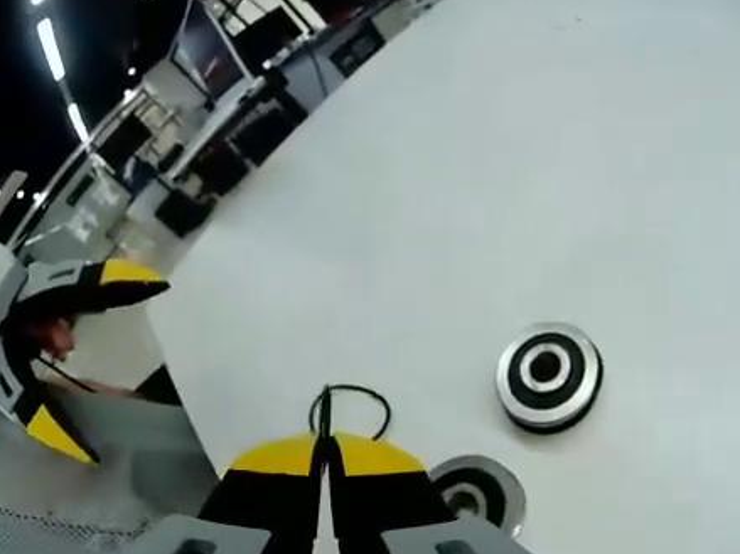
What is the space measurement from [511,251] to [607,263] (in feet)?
0.18

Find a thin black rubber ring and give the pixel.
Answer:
(354,404)

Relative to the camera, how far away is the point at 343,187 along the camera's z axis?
0.35 m

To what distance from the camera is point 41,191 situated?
3.24 meters

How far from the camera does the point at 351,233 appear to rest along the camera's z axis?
0.29 meters

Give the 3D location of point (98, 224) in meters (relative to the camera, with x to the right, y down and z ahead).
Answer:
(-3.585, -0.663, 3.701)

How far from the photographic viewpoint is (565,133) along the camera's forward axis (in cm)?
21.4

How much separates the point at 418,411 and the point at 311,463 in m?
0.09

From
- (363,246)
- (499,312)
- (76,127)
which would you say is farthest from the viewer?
(76,127)

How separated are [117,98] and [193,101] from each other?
1173 mm

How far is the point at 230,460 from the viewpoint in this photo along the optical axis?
0.20 m

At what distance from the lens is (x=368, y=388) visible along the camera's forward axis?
18.3 cm

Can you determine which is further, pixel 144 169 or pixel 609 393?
pixel 144 169

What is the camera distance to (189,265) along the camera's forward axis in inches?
18.72

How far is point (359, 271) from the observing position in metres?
0.25

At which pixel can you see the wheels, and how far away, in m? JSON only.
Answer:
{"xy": [474, 492], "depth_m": 0.105}

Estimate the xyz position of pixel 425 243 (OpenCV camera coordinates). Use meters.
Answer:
(0.036, -0.022, 0.230)

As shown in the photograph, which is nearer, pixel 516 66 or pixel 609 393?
pixel 609 393

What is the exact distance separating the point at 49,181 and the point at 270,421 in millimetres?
5496
